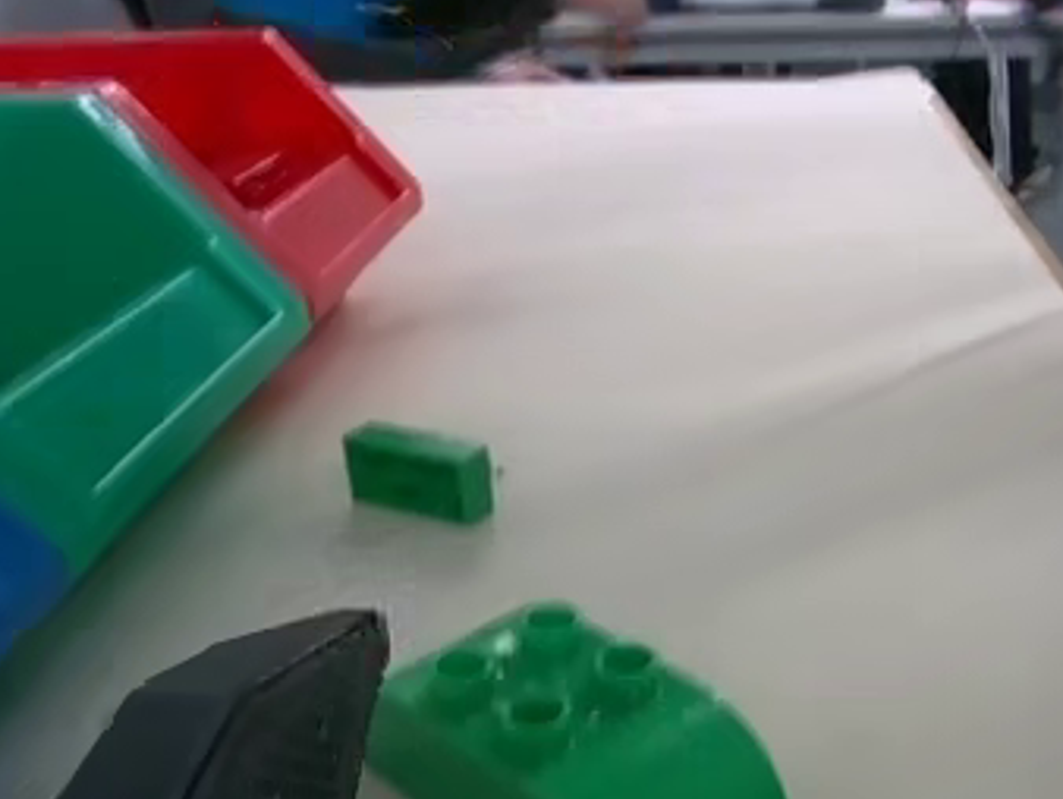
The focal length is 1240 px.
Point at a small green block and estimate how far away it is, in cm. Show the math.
Pixel: (407, 470)
Opposite edges: (409, 512), (427, 436)
Size in the image = √((427 − 409)² + (512 − 436)²) = 78 px
Real size ≈ 1.7 cm
Depth = focal length × real size ÷ size in the image = 1240 × 1.7 ÷ 78 = 27.0 cm
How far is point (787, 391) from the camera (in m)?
0.317
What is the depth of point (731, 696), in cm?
20.5
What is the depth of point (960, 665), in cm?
21.0
